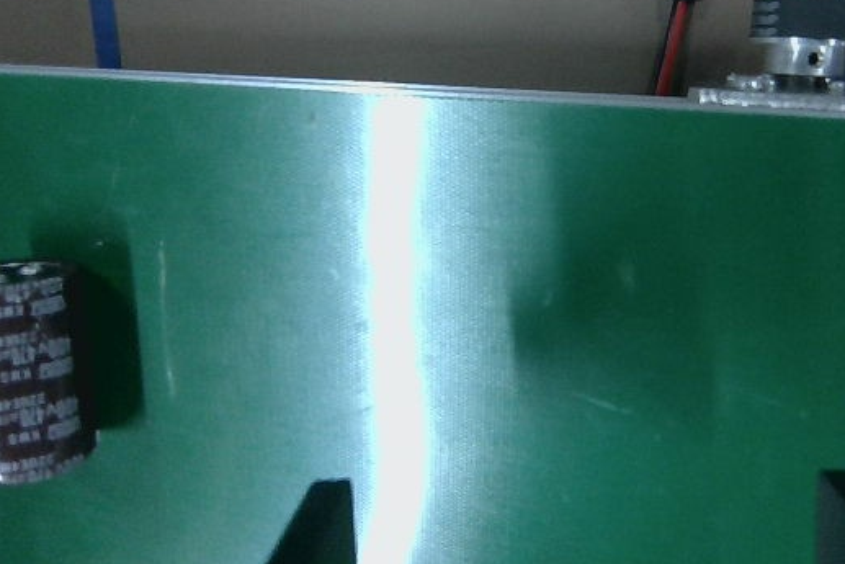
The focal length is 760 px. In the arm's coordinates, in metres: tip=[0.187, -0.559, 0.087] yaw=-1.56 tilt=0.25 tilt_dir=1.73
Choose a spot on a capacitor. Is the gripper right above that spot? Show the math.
Capacitor: pixel (46, 422)
Going straight down, the gripper lands at: (596, 446)
Gap right in the image ≈ -0.140 m
Gap up in the image ≈ 0.002 m
Image right, in the arm's axes = (cos(yaw), sin(yaw)) = (cos(-1.56), sin(-1.56)) = (0.011, -1.000)
Image up, in the arm's axes = (-sin(yaw), cos(yaw)) = (1.000, 0.011)
Move = gap right × image right + gap up × image up = -0.140 × (0.011, -1.000) + 0.002 × (1.000, 0.011) = (0.000, 0.140) m
New position = tip + move = (0.187, -0.559) + (0.000, 0.140) = (0.187, -0.419) m
Distance to move = √(0.000² + 0.140²) = 0.140 m
Lined up (within 0.02 m)? 0.140 ≥ 0.02, so no
